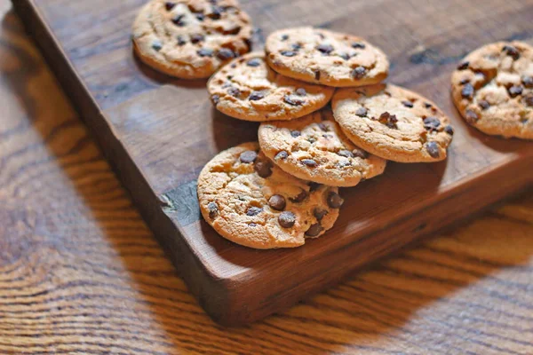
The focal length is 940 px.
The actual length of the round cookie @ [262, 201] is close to 6.2cm.
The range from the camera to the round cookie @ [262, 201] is 40.9cm.
